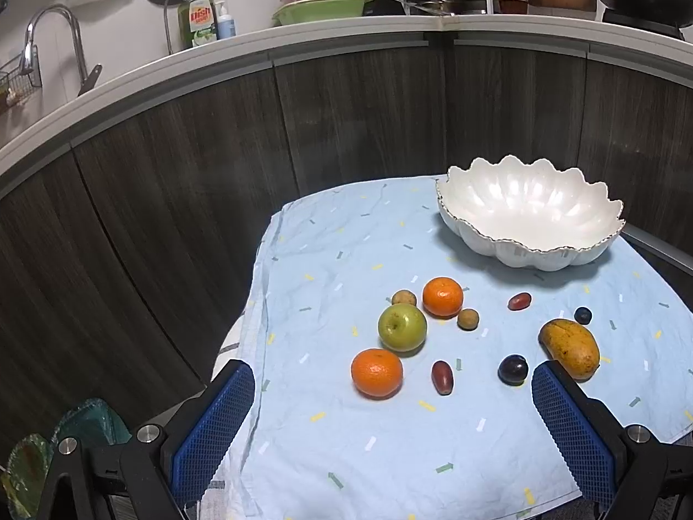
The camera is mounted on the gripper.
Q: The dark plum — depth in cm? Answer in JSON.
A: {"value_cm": 28.6}
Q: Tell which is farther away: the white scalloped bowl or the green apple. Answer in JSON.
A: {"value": "white scalloped bowl"}
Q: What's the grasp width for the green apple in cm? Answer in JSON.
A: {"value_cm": 4.7}
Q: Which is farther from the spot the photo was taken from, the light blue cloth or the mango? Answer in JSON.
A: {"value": "mango"}
